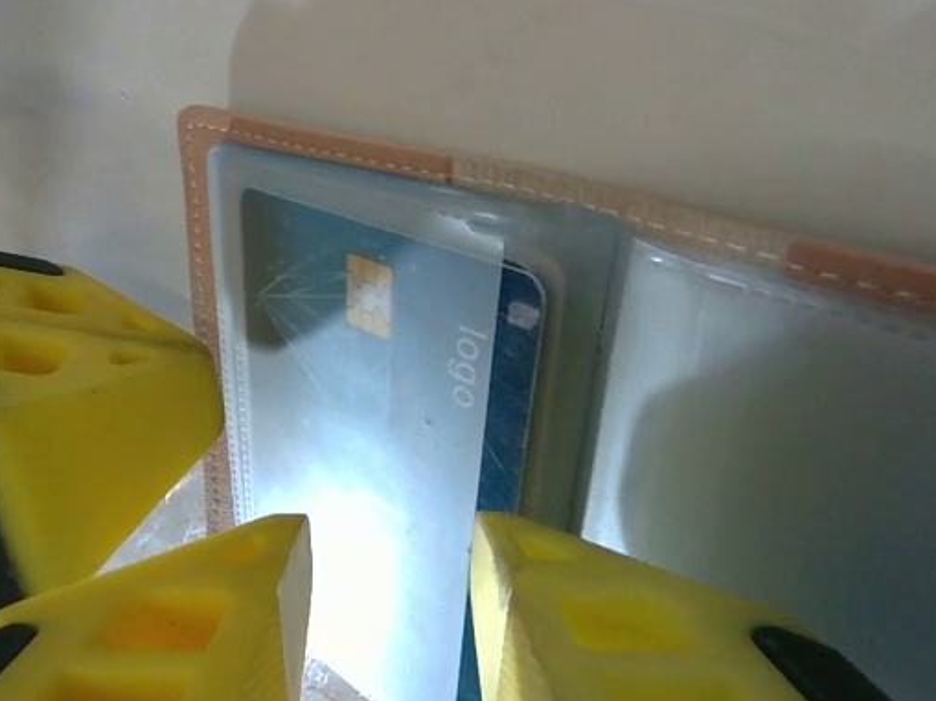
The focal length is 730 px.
[request] How much left-right adjustment before the fingers are lined up with the card holder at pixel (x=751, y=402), in mm? Use a full sentence.
[reply] For the fingers to line up with the card holder, the hand should shift 39 mm right.
[request] Gripper frame: the card holder's up/down offset from the tool axis, in mm? Use a full sentence.
[reply] Seen from the wrist camera, the card holder sits off the gripper axis vertically, at 25 mm up.
